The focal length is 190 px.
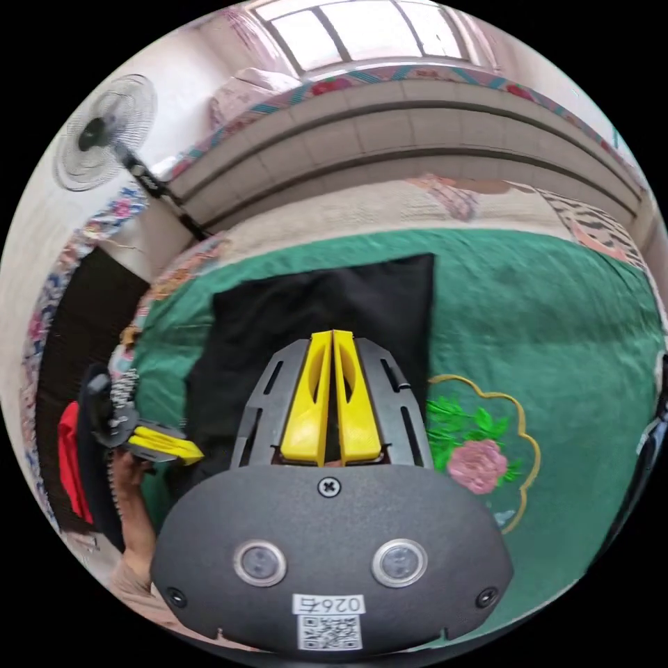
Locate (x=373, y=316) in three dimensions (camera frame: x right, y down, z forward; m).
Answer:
(0.047, -0.026, 0.244)

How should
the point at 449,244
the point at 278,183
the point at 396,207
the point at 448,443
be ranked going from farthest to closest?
the point at 278,183 → the point at 396,207 → the point at 449,244 → the point at 448,443

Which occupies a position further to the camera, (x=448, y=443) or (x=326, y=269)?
(x=326, y=269)

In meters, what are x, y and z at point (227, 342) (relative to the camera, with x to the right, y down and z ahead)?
(-0.212, 0.010, 0.344)

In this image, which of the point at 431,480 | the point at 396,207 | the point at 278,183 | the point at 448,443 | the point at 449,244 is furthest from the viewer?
the point at 278,183

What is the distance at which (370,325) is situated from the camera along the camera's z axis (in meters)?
0.241

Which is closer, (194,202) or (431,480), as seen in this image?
(431,480)

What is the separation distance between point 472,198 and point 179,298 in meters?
0.954

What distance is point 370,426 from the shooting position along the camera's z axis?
0.220 feet

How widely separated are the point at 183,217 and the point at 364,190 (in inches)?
41.44

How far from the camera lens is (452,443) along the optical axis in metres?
0.203

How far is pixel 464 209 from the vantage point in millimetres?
341

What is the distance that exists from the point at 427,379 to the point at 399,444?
0.182 m

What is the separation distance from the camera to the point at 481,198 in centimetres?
33.6

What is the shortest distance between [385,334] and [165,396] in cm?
60.5

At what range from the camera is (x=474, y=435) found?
0.197m

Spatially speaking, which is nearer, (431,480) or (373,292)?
(431,480)

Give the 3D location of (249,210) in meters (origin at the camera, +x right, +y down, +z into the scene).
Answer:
(-0.626, -0.911, 1.150)

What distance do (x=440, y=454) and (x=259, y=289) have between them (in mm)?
395

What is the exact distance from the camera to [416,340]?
0.218m

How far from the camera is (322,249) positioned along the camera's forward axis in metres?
0.387

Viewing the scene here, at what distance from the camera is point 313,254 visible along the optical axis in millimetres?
389

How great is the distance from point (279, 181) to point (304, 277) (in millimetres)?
1126
